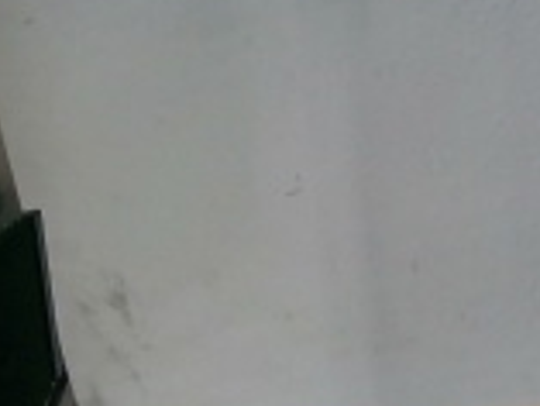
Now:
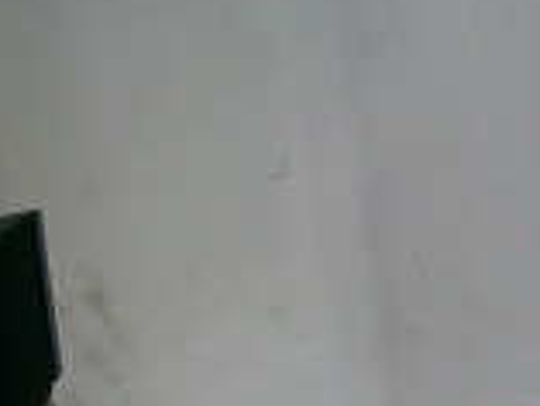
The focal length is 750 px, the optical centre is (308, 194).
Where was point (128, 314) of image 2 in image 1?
[148, 315]
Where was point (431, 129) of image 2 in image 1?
[434, 153]
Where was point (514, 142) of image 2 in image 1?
[508, 168]
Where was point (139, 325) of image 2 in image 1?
[157, 324]
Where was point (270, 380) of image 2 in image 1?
[276, 377]
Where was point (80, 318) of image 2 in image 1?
[103, 317]
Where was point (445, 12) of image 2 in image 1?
[451, 49]
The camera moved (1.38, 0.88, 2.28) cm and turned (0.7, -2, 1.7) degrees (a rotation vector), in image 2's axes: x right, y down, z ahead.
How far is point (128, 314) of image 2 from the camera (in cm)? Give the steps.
In image 1: (148, 315)
Lens distortion: small
Corrected for the turn = (148, 315) rotated by (-0.7, 2, -1.7) degrees = (179, 328)
Parallax in x = 179 - 128 = 51 px
Pixels from centre = 179 - 308 = -129 px
Depth = (focal length * move right - pixels from centre * move ahead) / parallax = (750 * 1.38 - (-129) * 2.28) / 51 = (1035 - (-294.12)) / 51 = 1329.12 / 51 = 26.1 cm
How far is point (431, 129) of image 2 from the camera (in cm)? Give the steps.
In image 1: (434, 153)
Lens distortion: small
Corrected for the turn = (434, 153) rotated by (-0.7, 2, -1.7) degrees = (460, 158)
Parallax in x = 460 - 431 = 29 px
Pixels from centre = 460 - 308 = 152 px
Depth = (focal length * move right - pixels from centre * move ahead) / parallax = (750 * 1.38 - 152 * 2.28) / 29 = (1035 - 346.56) / 29 = 688.44 / 29 = 23.7 cm
